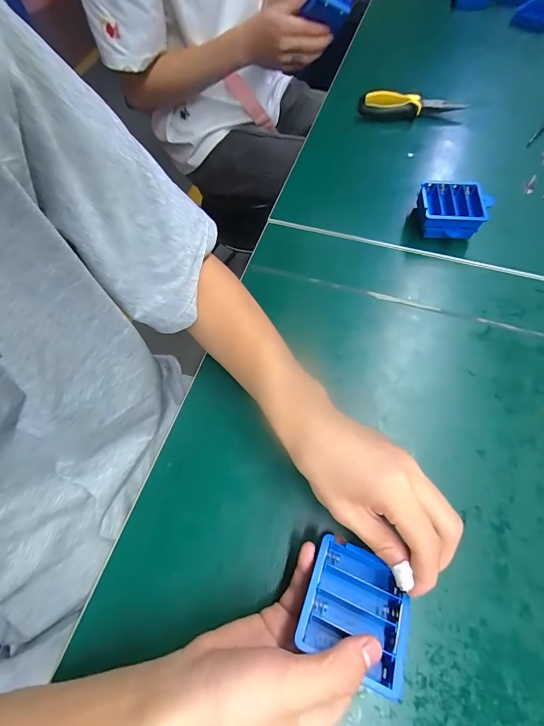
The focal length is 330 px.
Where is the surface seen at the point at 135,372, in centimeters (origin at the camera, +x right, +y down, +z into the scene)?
(-12.7, 0.9, 31.0)

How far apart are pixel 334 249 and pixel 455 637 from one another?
1.338 feet

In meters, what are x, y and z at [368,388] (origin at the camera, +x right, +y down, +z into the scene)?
(0.098, 0.026, 0.339)

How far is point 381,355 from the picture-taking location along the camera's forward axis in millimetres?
354

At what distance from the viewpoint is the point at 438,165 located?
46.4 cm

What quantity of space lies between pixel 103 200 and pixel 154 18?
57.8cm

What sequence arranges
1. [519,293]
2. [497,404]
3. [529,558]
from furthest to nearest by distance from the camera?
[519,293], [497,404], [529,558]

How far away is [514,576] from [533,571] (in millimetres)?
16

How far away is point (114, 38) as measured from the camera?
541 millimetres

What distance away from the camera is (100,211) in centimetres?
22.2

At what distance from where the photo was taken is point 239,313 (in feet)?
1.043

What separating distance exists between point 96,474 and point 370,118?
2.093 ft

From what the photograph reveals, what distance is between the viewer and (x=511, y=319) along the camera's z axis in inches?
14.47

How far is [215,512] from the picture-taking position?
301 mm

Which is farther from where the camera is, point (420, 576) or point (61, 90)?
point (420, 576)

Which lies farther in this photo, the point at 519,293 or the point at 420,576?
the point at 519,293

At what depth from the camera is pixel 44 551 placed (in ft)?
1.142

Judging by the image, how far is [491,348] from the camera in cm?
35.2

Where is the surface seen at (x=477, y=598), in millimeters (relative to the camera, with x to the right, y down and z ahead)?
(161, 186, 262)

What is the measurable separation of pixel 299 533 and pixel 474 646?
14.9 centimetres

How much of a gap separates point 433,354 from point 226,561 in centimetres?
28.3

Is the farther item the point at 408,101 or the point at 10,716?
the point at 408,101

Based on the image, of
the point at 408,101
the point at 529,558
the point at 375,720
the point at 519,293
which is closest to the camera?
the point at 375,720
